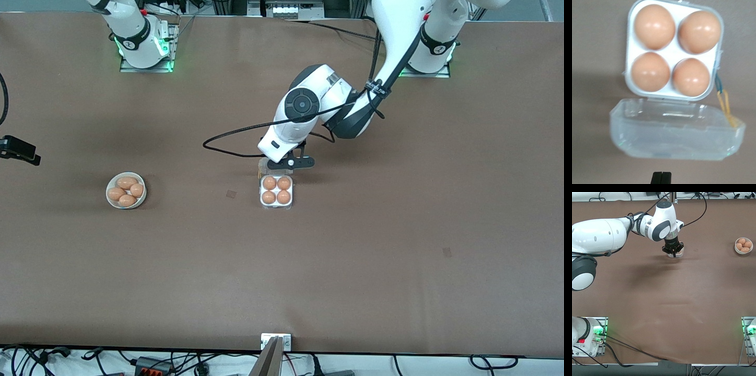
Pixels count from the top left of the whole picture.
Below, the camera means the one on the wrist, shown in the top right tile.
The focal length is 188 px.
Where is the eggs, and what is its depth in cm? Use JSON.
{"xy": [654, 25], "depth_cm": 18.0}
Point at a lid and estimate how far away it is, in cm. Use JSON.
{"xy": [677, 132], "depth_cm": 14.9}
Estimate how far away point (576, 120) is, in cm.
24.4
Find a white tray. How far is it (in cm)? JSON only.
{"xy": [671, 56], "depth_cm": 20.8}
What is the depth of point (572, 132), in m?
0.249
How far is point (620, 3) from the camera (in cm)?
21.0
